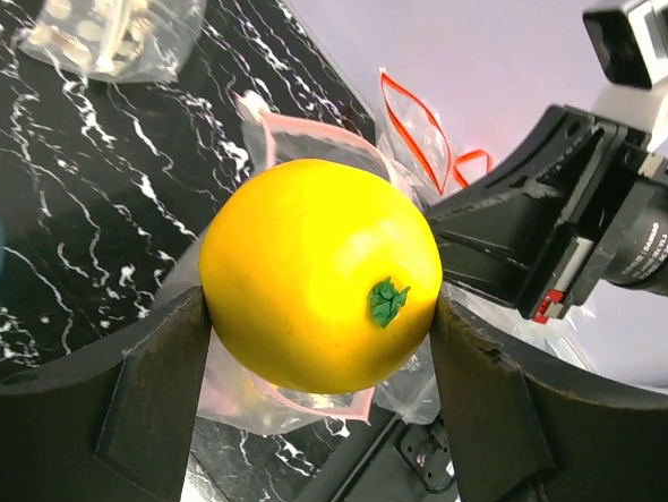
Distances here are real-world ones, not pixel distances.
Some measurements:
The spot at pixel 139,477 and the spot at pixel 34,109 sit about 49 cm from each other.
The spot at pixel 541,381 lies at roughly 8 cm from the camera.
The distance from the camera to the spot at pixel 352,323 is 12 cm.
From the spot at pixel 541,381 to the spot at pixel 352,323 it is 5 cm.
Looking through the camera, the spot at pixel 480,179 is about 24 cm away.
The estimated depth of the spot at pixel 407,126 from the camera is 64 cm.
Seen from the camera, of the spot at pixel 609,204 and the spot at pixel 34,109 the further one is the spot at pixel 34,109.
